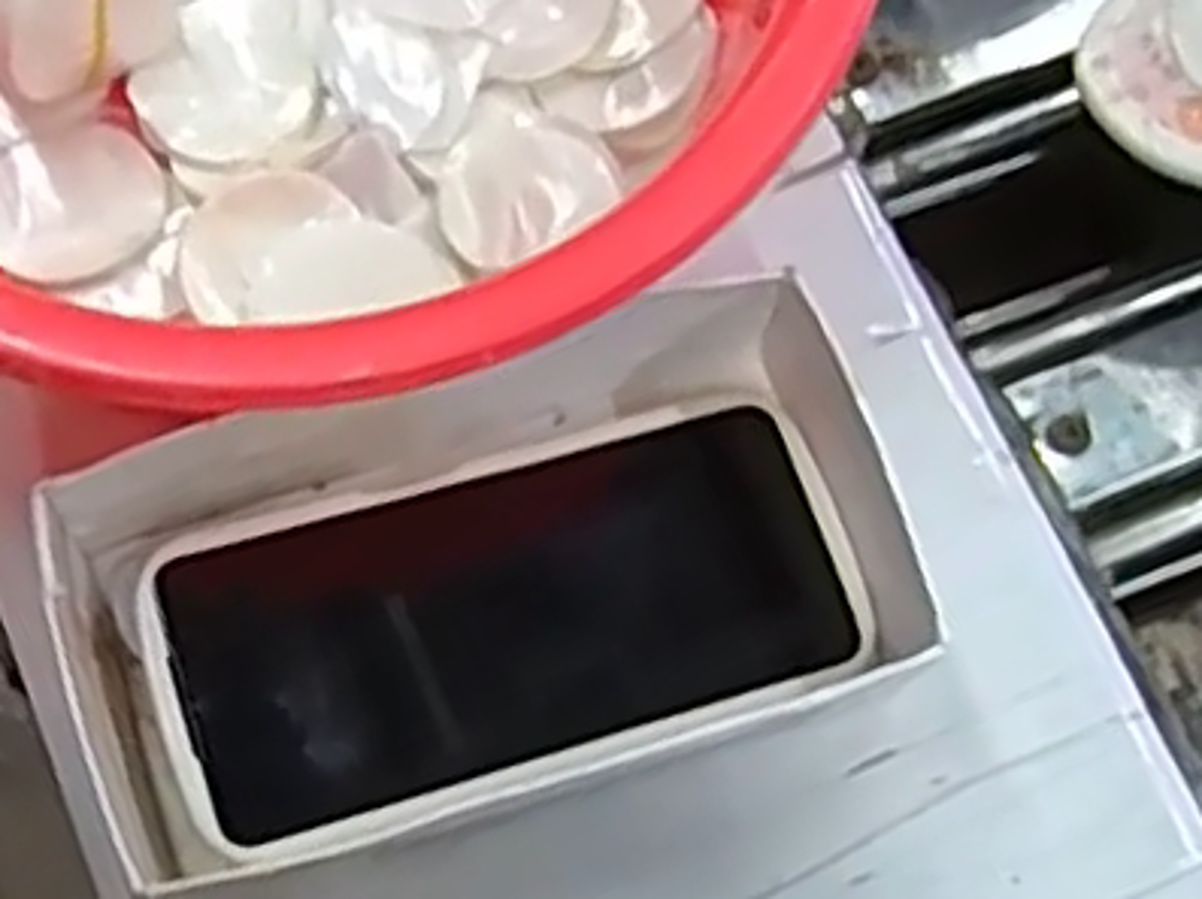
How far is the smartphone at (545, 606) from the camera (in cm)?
41.0
